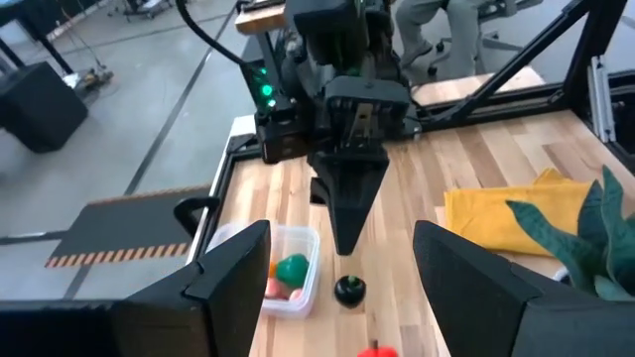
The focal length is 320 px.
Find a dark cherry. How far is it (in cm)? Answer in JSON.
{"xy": [349, 286], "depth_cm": 44.9}
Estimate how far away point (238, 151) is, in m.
0.766
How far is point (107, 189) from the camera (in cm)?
226.8
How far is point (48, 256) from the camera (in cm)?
194.7
